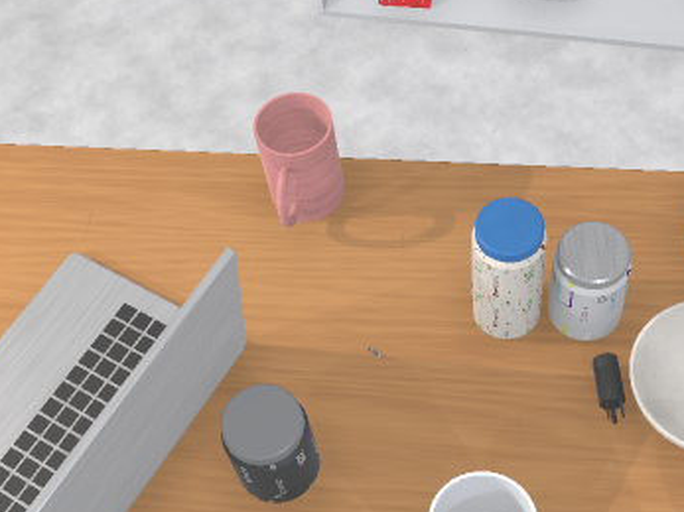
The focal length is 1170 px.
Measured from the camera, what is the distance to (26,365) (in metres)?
1.107

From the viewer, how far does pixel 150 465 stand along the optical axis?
40.30 inches

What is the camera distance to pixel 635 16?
2055 millimetres

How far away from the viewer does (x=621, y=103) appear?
6.484ft

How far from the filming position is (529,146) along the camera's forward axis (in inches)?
76.75

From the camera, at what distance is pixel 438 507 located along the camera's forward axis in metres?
0.911

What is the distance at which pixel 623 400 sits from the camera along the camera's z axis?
101.7 centimetres

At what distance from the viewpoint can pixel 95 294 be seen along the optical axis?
1140 millimetres

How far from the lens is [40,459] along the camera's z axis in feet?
3.456
